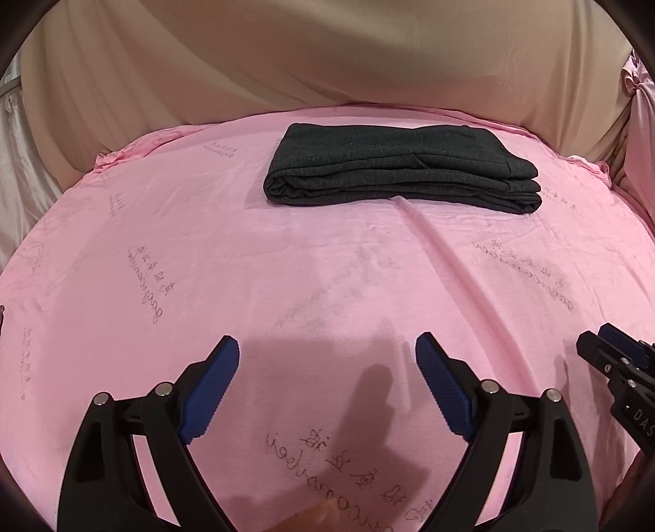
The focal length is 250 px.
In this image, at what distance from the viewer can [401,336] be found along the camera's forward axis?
0.433 ft

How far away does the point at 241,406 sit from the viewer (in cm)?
10.7

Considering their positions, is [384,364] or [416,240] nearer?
[384,364]

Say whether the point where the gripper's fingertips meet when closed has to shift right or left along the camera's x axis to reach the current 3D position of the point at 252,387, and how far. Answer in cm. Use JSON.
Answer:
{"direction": "left", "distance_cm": 3.6}

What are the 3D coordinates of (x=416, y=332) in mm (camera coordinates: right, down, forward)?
(51, 36, 132)

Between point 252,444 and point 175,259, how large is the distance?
6.05 inches

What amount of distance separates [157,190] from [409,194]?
0.32 meters

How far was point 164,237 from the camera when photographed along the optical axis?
8.02 inches

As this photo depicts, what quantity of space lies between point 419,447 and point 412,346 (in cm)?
5.5

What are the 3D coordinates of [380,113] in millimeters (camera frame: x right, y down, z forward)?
(102, -287, 397)

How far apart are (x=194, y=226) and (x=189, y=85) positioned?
0.35m

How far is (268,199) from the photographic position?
0.22m

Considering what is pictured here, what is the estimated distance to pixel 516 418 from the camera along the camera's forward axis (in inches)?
2.11

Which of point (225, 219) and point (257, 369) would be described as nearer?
point (257, 369)

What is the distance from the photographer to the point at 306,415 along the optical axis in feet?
0.34

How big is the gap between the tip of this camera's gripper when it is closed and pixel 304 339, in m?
0.01

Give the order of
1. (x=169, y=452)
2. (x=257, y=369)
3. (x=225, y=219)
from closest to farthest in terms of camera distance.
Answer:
(x=169, y=452) < (x=257, y=369) < (x=225, y=219)

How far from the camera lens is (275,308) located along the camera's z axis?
14.8cm

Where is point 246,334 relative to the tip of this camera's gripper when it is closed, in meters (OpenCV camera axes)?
(-0.045, 0.003, 0.005)

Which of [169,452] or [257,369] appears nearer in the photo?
[169,452]

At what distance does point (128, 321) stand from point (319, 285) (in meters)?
0.14

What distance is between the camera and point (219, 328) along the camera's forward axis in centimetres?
13.8

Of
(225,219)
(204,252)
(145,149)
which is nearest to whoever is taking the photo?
(204,252)

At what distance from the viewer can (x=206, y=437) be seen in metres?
0.09

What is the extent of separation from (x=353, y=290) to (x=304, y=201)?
0.10 m

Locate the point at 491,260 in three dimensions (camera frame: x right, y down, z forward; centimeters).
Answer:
(13.0, -0.6, 16.8)

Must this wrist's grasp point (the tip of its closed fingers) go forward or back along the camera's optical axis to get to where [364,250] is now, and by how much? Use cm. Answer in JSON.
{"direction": "forward", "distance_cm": 4.9}
